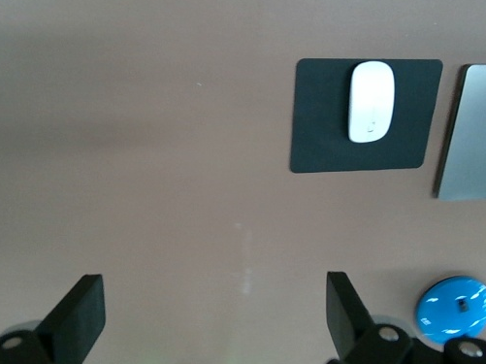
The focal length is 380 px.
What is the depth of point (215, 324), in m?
0.610
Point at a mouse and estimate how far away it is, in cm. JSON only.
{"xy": [372, 84], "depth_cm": 48.6}
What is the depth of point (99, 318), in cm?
14.6
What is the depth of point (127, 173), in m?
0.499
